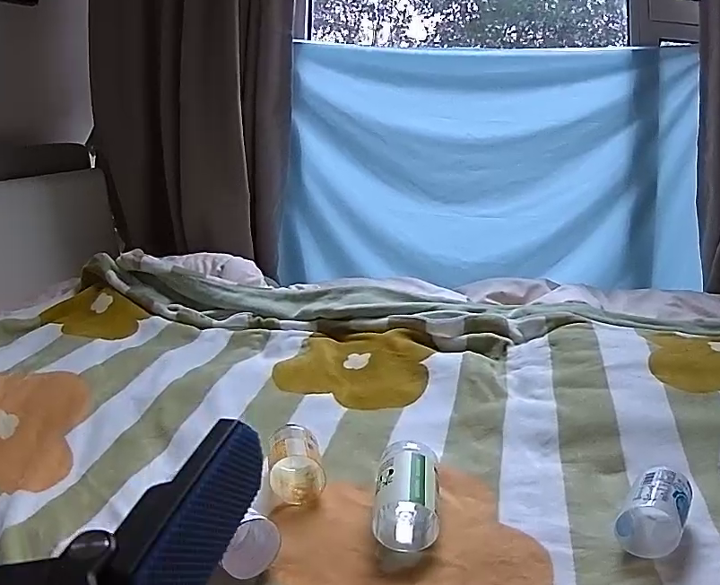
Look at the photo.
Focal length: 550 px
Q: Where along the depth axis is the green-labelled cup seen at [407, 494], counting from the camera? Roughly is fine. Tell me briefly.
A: Somewhere near 478 mm.
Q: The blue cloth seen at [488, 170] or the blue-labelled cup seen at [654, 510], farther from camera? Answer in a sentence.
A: The more distant is the blue cloth.
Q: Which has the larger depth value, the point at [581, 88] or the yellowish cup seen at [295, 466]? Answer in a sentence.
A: The point at [581, 88] sits farther back.
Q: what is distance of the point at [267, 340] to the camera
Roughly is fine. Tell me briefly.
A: About 938 mm.
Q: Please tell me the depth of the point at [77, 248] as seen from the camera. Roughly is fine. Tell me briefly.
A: Looks like 1254 mm.
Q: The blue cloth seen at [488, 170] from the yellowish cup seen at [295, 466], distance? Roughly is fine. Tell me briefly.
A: Roughly 982 mm in a straight line.
